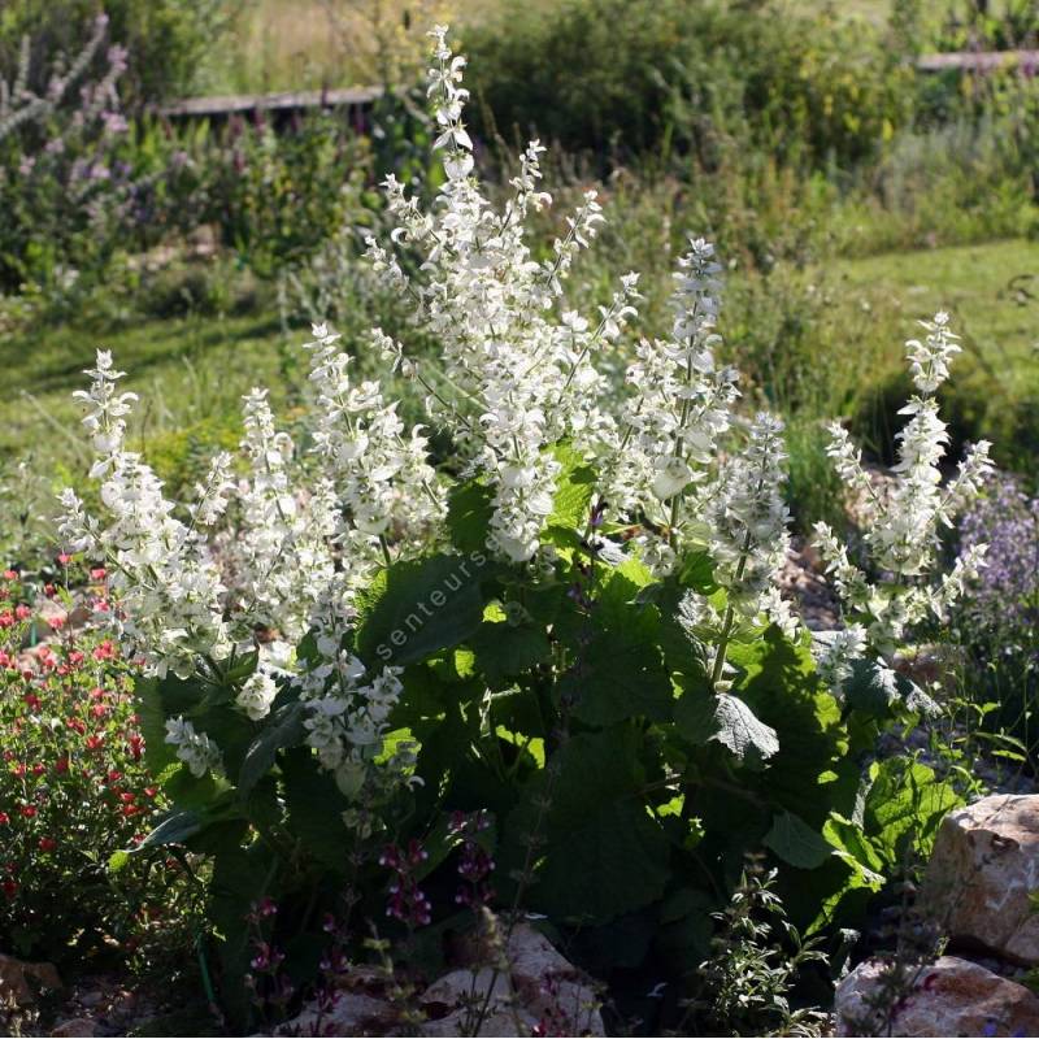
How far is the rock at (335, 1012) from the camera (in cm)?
287.5
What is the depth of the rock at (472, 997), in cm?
285.7
